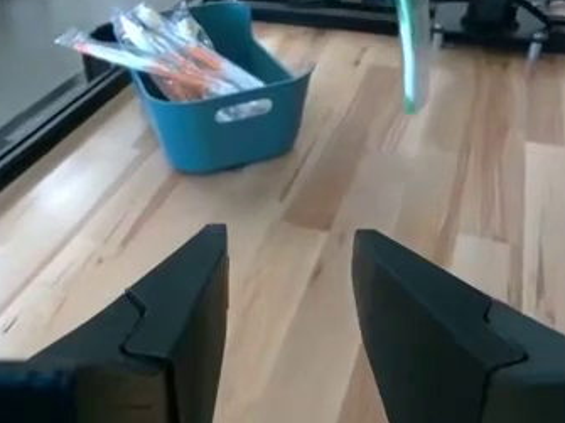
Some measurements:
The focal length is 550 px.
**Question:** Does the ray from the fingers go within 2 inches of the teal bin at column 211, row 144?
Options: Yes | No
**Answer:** No

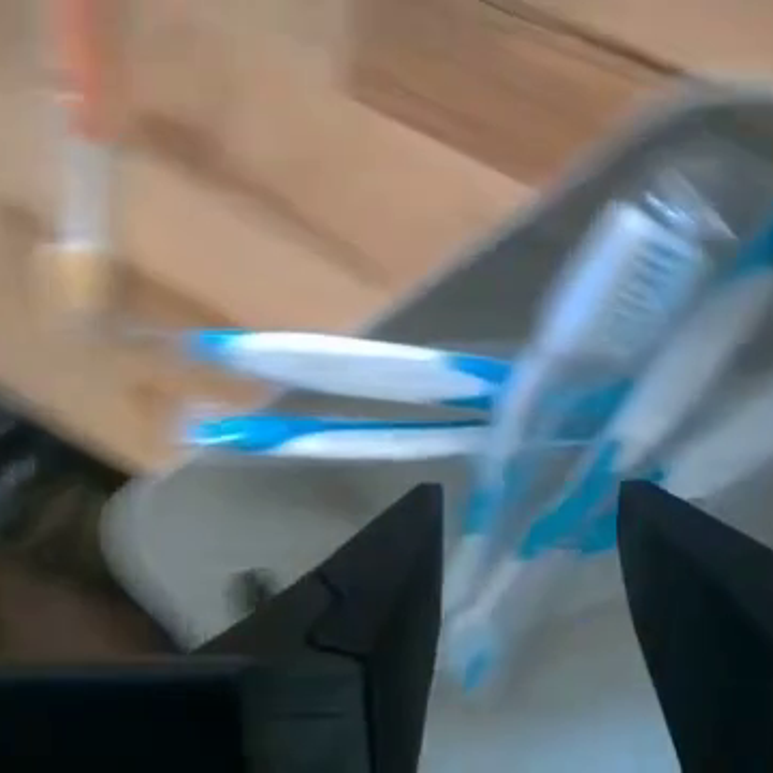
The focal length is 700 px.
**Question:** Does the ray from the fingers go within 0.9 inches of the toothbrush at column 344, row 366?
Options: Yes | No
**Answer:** No

